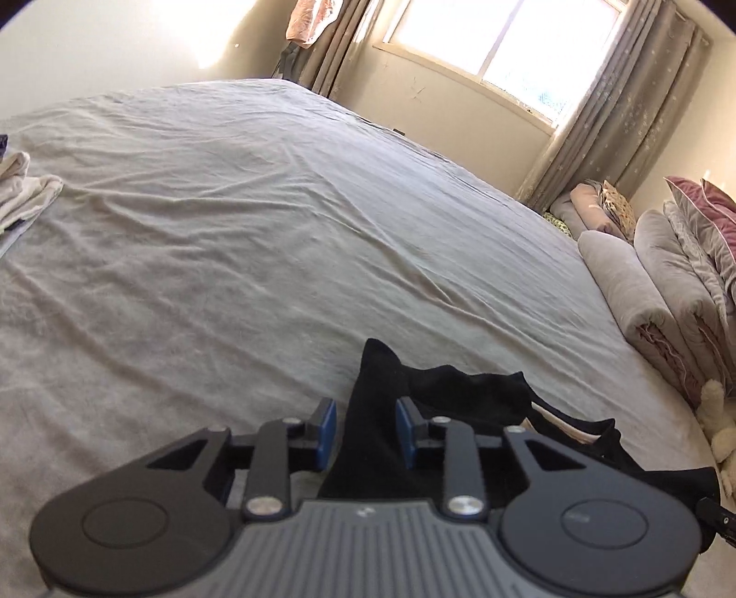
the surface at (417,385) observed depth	25.6 cm
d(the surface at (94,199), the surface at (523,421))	46.7 cm
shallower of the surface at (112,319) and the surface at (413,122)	the surface at (112,319)
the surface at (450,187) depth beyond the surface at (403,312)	52.0 cm
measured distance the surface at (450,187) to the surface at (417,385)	74.9 cm
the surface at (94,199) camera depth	25.3 cm
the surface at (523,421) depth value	27.0 cm
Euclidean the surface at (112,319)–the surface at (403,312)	25.3 cm
